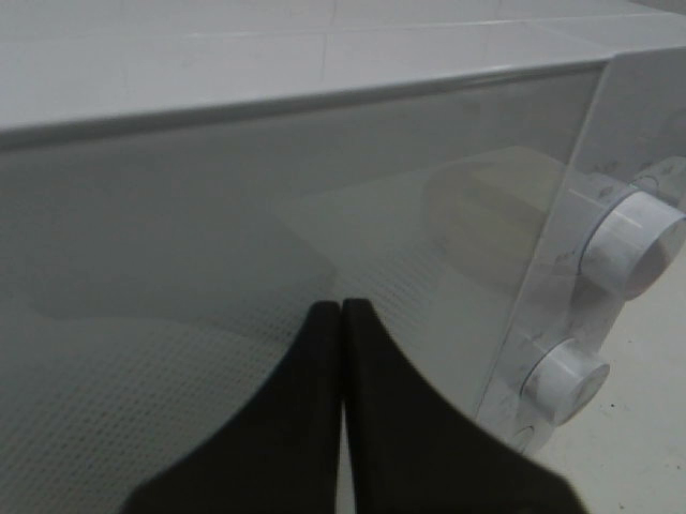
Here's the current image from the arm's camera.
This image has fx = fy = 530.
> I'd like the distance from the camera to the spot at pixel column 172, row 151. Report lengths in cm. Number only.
8.4
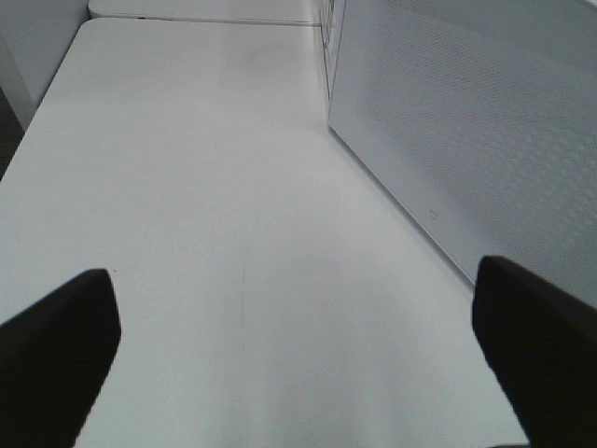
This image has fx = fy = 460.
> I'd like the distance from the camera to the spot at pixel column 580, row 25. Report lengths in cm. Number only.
25.0
